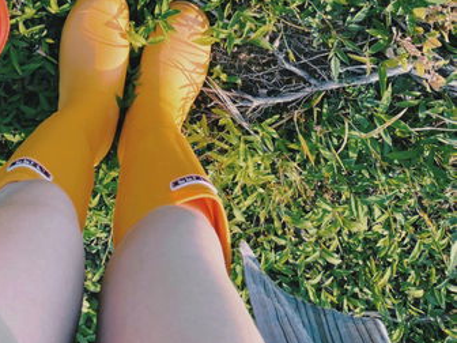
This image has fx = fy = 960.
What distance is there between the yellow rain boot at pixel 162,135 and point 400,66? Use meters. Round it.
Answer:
0.3
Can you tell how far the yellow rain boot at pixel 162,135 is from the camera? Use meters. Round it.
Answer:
1.2
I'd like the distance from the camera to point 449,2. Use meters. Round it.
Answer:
1.2
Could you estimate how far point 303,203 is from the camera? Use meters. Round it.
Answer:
1.4
